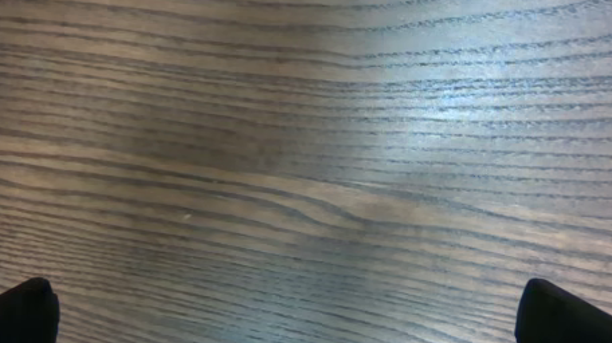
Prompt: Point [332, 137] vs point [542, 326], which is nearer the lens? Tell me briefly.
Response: Looks like point [542, 326].

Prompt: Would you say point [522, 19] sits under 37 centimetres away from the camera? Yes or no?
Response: yes

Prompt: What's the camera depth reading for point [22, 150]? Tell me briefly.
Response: I'd say 19 centimetres.

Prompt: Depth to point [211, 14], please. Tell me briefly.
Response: Point [211, 14] sits about 17 centimetres away.

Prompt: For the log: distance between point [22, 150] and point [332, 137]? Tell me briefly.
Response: 14 centimetres or so.

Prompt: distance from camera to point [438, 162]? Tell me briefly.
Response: It's 17 centimetres away.

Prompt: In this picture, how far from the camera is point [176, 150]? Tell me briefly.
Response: About 18 centimetres.

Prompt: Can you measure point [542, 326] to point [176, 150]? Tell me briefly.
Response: About 14 centimetres apart.

